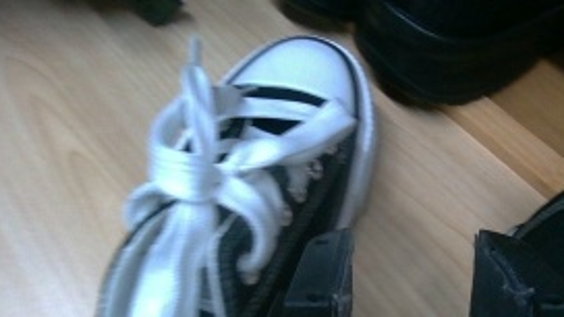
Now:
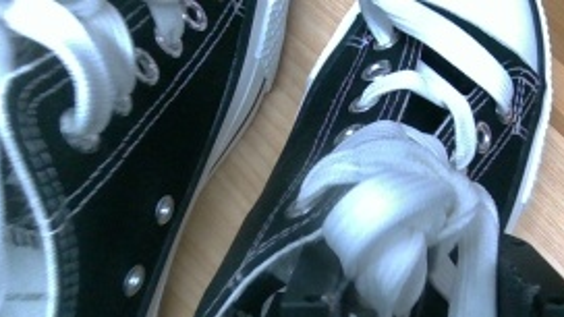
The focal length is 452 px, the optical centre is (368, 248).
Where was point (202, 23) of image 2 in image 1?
[319, 173]
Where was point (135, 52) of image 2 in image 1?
[281, 205]
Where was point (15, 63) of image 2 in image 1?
[217, 224]
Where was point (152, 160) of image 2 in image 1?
[285, 284]
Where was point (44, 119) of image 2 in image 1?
[231, 262]
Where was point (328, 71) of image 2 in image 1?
hidden
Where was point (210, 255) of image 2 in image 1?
out of view
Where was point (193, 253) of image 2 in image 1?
out of view
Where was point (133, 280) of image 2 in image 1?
out of view
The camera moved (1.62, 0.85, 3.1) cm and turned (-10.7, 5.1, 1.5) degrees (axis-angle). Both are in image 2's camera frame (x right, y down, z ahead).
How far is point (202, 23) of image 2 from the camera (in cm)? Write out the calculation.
In image 1: (319, 173)
Lens distortion: small
With the camera's turn undone = (319, 173) rotated by (10.7, -5.1, -1.5) degrees = (271, 83)
Disparity in x = 271 - 202 = 69 px
Pixels from centre = 271 - 368 = -97 px
Depth = (focal length * move right - pixels from centre * move ahead) / disparity = (452 * 1.62 - (-97) * 3.1) / 69 = (732.24 - (-300.7)) / 69 = 1032.94 / 69 = 15.0 cm
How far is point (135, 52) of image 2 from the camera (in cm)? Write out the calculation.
In image 1: (281, 205)
Lens distortion: small
With the camera's turn undone = (281, 205) rotated by (10.7, -5.1, -1.5) degrees = (232, 118)
Disparity in x = 232 - 135 = 97 px
Pixels from centre = 232 - 368 = -136 px
Depth = (focal length * move right - pixels from centre * move ahead) / disparity = (452 * 1.62 - (-136) * 3.1) / 97 = (732.24 - (-421.6)) / 97 = 1153.84 / 97 = 11.9 cm
